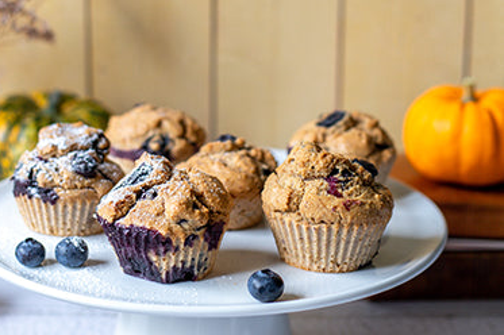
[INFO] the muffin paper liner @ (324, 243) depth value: 786 mm
